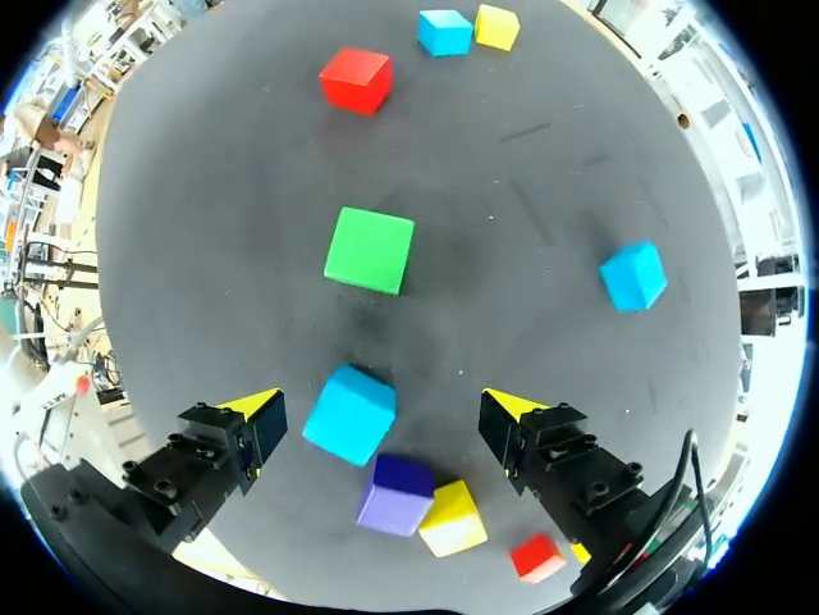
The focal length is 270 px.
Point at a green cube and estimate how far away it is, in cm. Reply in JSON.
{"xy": [367, 255], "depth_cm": 10.0}
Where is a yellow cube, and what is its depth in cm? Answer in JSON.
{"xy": [453, 509], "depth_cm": 10.3}
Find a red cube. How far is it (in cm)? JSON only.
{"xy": [356, 80], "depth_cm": 10.6}
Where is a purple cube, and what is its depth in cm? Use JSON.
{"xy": [397, 500], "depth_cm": 9.5}
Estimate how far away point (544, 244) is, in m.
0.127
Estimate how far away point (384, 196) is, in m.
0.132
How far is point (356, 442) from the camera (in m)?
0.096
